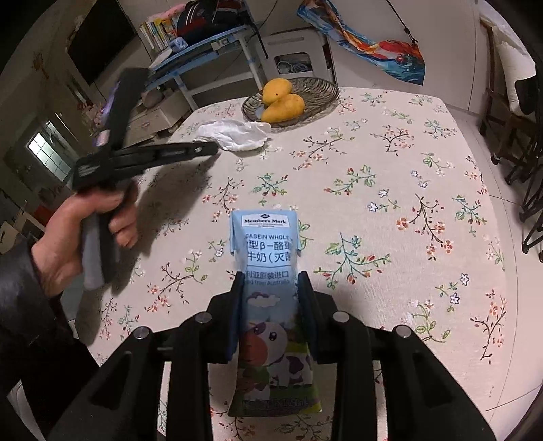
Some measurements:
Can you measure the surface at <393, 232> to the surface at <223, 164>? 20.8cm.
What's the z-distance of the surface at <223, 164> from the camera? 25.2cm.
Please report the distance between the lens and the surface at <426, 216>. 13.8cm.
